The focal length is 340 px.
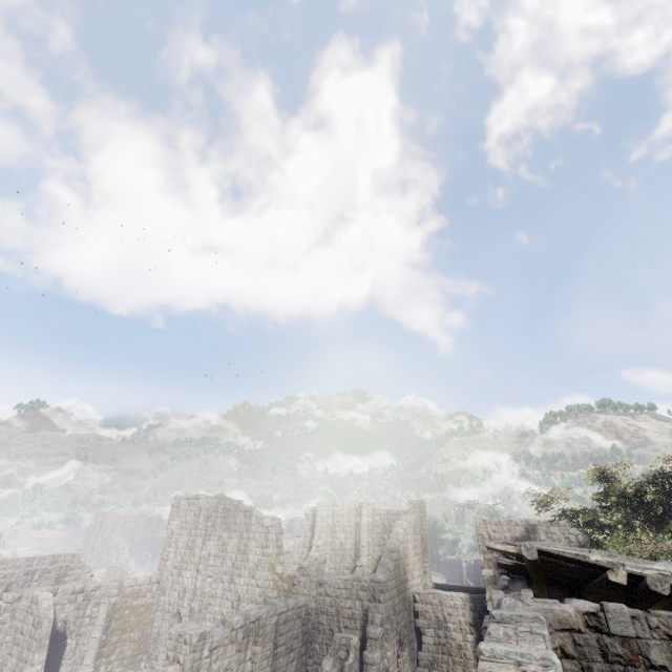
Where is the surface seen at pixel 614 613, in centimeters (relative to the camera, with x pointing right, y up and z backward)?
(524, -522, -632)

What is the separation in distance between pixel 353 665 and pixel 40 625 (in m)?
17.7

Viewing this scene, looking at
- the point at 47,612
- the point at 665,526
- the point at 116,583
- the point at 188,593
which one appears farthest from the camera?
the point at 188,593

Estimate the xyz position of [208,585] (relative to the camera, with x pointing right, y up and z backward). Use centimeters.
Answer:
(-969, -1894, -2552)

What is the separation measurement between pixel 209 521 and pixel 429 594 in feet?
58.7

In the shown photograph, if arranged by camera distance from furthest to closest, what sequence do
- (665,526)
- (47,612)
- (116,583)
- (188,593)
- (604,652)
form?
(188,593) > (116,583) > (47,612) > (665,526) > (604,652)

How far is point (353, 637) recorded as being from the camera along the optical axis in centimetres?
1603

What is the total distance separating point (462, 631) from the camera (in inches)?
866

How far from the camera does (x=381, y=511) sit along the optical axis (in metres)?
31.1

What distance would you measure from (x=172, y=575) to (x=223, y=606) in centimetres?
621

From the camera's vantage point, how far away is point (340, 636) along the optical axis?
16.3m

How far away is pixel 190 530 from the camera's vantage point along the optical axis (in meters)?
28.9

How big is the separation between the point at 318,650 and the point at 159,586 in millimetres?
15002

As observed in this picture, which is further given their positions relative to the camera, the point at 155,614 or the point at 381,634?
the point at 155,614

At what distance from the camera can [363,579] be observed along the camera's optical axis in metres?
21.0

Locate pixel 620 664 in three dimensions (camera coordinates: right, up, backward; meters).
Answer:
(5.11, -5.91, -6.05)

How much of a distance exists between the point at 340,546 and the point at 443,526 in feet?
139

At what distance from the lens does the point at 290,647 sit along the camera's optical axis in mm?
19312

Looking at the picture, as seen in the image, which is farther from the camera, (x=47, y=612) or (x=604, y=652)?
(x=47, y=612)

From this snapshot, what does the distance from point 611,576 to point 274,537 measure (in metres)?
23.7

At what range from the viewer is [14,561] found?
3008 centimetres

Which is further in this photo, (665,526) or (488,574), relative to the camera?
(488,574)

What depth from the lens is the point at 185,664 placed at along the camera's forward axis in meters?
13.6
